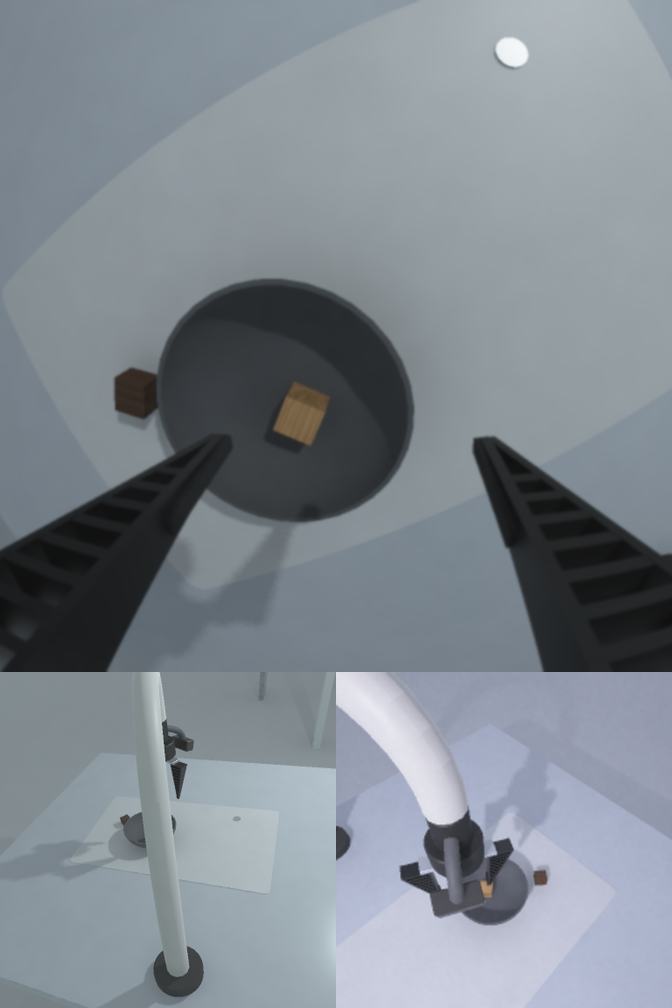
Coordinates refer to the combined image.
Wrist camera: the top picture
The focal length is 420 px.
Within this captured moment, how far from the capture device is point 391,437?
0.738ft

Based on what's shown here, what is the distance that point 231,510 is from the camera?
0.925 feet

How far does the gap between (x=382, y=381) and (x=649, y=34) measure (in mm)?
292

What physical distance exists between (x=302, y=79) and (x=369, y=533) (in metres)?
0.295

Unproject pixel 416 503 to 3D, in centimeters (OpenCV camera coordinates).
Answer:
(5.3, 11.3, 26.5)

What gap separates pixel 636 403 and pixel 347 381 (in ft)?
0.649

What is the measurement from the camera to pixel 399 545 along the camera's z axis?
27.7 centimetres

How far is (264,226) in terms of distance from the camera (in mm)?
231

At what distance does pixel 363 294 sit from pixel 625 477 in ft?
0.771

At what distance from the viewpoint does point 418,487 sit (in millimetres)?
262

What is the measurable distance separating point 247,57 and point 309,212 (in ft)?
0.345

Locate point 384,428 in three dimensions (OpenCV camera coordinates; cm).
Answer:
(2.7, 5.2, 23.1)

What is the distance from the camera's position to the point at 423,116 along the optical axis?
0.207m

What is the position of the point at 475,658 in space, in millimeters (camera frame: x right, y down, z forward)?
(127, 315, 310)

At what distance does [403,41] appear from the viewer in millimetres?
196

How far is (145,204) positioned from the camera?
23.4cm

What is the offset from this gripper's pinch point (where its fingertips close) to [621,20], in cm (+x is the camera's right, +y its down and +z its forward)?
(17.4, -23.3, 6.7)

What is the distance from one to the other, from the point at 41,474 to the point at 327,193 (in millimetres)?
338

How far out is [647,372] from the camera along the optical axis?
0.227 metres
